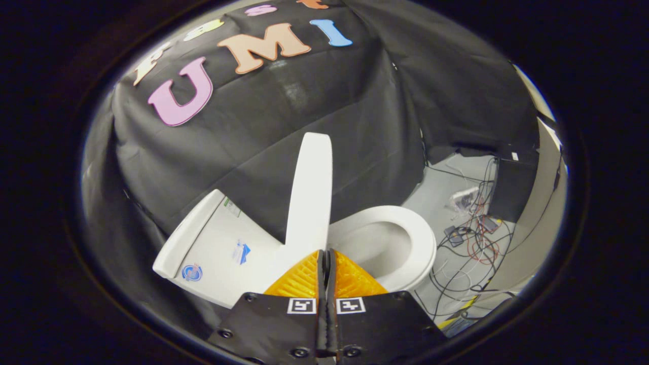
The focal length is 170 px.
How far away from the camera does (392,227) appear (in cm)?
44.3

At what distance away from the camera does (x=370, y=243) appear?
0.50 meters

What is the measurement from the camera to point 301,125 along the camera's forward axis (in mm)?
643

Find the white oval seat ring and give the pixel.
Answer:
[416,239]

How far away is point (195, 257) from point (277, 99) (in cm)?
66.2

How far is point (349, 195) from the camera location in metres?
0.83

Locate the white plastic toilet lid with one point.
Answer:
(310, 192)

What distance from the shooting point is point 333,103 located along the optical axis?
66.4 centimetres

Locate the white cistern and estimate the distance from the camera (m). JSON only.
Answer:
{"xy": [213, 248], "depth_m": 0.287}

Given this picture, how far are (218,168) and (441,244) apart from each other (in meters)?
1.02

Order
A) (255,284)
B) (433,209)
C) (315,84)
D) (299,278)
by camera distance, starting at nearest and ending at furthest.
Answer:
(299,278)
(255,284)
(315,84)
(433,209)

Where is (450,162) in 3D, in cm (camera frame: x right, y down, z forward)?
(89.2, -22.0, 96.5)

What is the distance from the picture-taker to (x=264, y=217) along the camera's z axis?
2.259 feet

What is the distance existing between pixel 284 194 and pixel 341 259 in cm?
61.7

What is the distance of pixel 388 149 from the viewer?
84.0cm

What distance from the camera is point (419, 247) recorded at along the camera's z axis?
306 mm

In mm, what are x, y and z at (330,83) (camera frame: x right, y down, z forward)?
(10, -553, 612)

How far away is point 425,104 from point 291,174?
1035 millimetres

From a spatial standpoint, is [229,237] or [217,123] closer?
[229,237]

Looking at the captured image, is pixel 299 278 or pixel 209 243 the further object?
pixel 209 243
